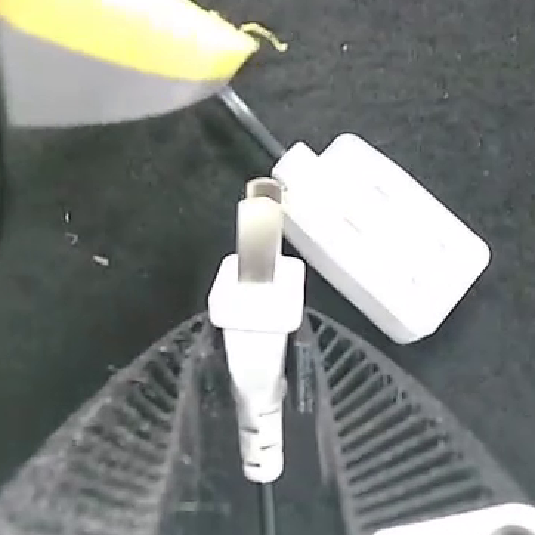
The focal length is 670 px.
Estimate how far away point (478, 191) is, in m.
0.187
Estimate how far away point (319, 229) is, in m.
0.157
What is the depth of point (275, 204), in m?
0.108
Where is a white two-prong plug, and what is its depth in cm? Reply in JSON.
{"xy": [260, 285], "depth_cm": 11.4}
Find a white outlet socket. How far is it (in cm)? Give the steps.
Pixel: (382, 238)
Edges: (286, 154), (455, 305)
Span in pixels = √((455 − 286)² + (305 − 154)²) = 227 px
Real span ≈ 5.4 cm
Distance = focal length × real span / span in pixels = 670 × 5.4 / 227 = 15.9 cm
